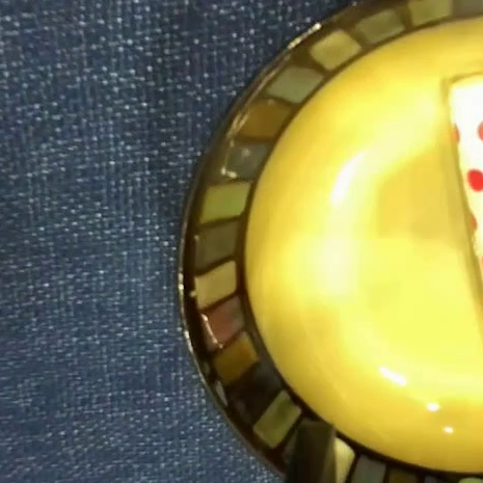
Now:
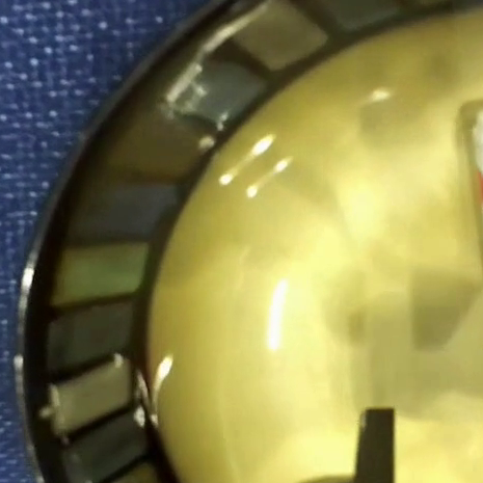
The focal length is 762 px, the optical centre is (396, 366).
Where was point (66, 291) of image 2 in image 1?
[206, 215]
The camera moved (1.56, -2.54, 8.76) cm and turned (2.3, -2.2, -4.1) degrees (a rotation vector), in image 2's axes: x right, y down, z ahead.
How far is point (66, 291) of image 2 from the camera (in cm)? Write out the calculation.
Same point in image 1: (206, 215)
Lens distortion: small
Corrected for the turn = (206, 215) rotated by (-2.3, 2.2, 4.1) degrees = (248, 236)
Shift in x = 248 − 66 = 182 px
Pixels from centre = 248 − 396 = -148 px
Depth = (focal length × move right − pixels from centre × move ahead) ÷ shift = (762 × 1.56 − (-148) × 8.76) ÷ 182 = (1188.72 − (-1296.48)) ÷ 182 = 2485.2 ÷ 182 = 13.7 cm
